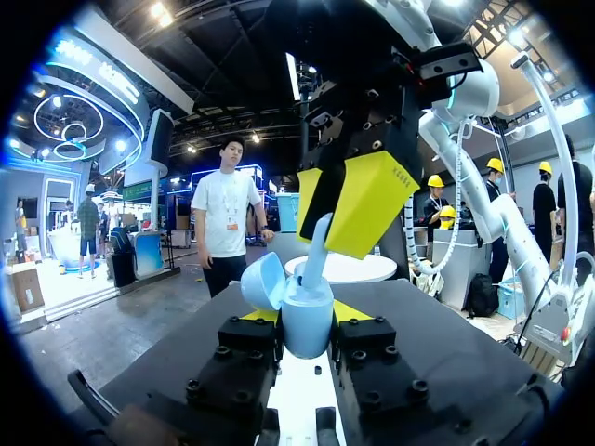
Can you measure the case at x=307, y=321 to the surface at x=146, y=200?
~5.31 m.
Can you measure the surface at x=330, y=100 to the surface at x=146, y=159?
~3.30 m.
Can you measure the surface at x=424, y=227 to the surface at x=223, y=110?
~5.73 m.
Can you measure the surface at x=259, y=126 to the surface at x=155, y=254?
~4.51 m.
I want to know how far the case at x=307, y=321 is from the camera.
~0.08 m.
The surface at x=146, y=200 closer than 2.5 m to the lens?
No.
